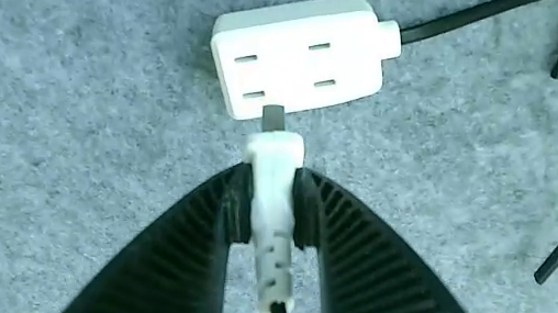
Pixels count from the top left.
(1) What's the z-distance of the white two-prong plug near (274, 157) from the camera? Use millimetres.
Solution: 126 mm
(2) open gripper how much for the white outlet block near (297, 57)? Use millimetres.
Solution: 34 mm
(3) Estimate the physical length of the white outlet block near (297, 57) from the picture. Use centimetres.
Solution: 5.8 cm
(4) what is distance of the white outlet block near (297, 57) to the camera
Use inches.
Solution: 5.8 in
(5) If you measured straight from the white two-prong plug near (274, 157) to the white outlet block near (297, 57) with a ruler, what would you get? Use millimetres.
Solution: 35 mm
